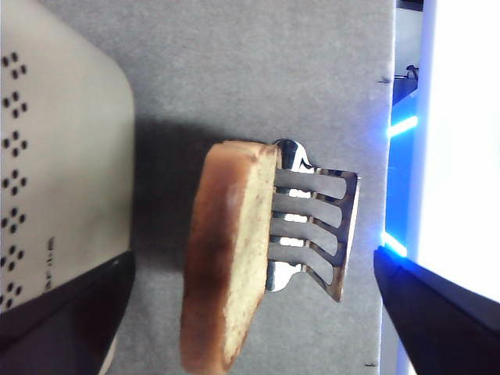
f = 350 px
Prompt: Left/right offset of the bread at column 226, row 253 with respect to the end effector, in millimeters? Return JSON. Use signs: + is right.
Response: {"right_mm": -10}

